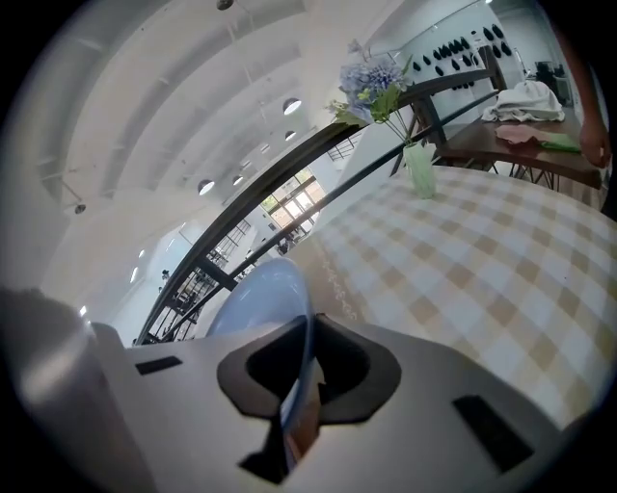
Is the spot at 420,160 nearer than 0.1 m to the camera or not? Answer yes or no. No
At what distance from the camera does the spot at 232,139 appear, in meters? Roughly is fine. 4.14 m
Quick one: depth of the spot at 246,135, in meters? Roughly is fine. 4.47 m
Please determine whether the spot at 361,116 is closer to the camera than the spot at 245,210. Answer yes or no. Yes
